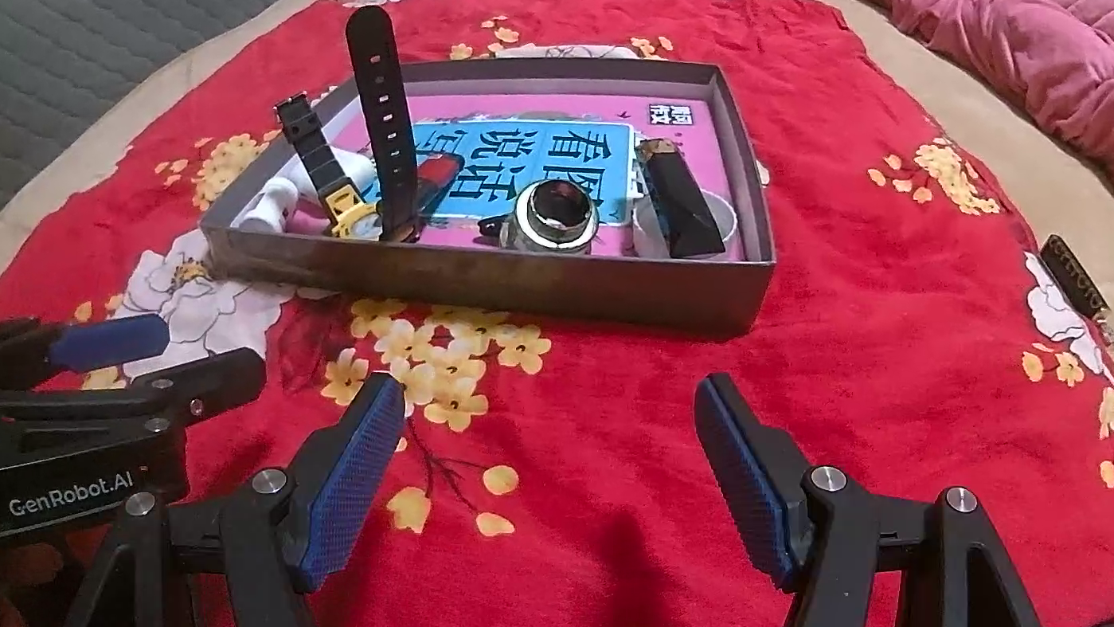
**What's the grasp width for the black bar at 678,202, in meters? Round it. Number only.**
0.02

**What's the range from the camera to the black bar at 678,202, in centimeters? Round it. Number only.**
20

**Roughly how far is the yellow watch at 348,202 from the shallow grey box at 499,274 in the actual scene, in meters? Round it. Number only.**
0.10

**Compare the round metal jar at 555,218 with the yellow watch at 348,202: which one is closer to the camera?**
round metal jar

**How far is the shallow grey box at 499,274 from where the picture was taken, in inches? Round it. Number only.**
8

